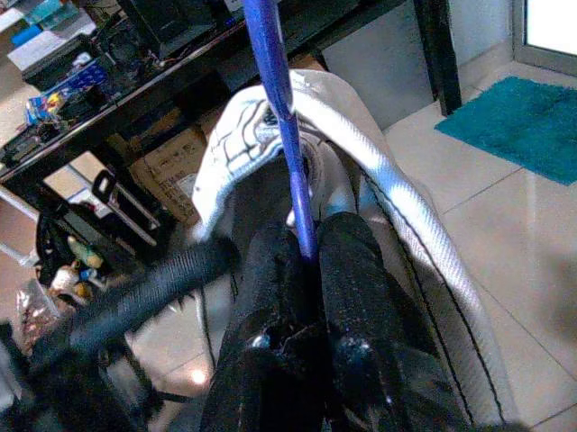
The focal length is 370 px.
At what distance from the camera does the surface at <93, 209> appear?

1233 millimetres

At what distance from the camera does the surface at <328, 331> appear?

62 millimetres

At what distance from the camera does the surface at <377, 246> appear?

80 millimetres

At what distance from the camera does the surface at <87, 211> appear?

1130 millimetres

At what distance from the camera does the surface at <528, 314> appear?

863 millimetres

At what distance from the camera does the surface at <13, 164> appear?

916 millimetres

